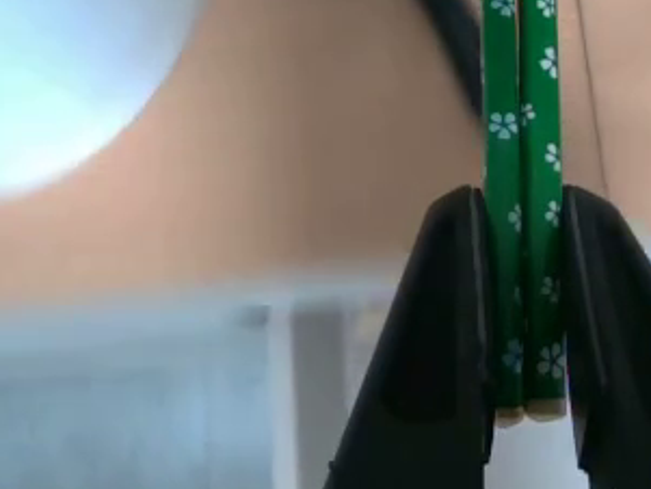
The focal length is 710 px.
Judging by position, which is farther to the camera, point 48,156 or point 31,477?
point 31,477

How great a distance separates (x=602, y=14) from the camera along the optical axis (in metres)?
0.263

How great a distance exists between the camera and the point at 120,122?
0.963ft

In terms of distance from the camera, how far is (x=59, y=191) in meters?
0.312

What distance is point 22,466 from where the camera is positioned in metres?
1.188

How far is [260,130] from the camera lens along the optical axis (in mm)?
293

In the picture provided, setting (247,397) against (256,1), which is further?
(247,397)

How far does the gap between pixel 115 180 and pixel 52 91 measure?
4.9cm

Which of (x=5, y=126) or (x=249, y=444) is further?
(x=249, y=444)

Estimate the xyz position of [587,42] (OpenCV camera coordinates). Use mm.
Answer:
(102, -80, 262)

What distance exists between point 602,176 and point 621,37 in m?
0.057

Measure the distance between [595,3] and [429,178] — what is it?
0.098m

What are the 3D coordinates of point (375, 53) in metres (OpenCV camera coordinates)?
(0.021, -0.077, 0.286)

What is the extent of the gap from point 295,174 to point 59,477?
1026mm

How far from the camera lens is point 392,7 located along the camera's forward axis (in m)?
0.288

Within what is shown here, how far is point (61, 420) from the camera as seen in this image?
3.870ft

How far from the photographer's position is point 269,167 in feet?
0.950

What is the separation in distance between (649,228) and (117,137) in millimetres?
214

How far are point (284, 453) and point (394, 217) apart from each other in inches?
11.68

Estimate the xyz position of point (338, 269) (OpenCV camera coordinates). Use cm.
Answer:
(0.6, 0.9, 27.6)

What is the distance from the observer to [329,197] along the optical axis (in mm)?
280
